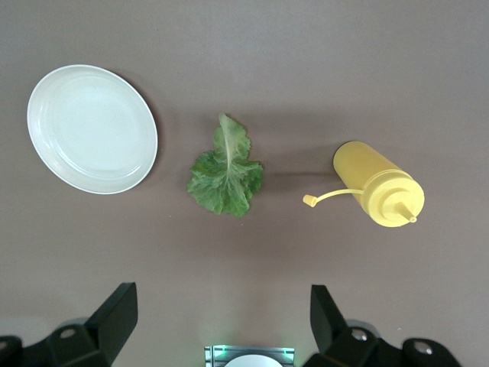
Suppose someone pokes the cream plate seen at (x=92, y=128) so it slides right in the picture; does it go away from the centre or toward the centre of the frame?

toward the centre

Would the cream plate seen at (x=92, y=128) survive a crop that discards the right half of the image?

yes

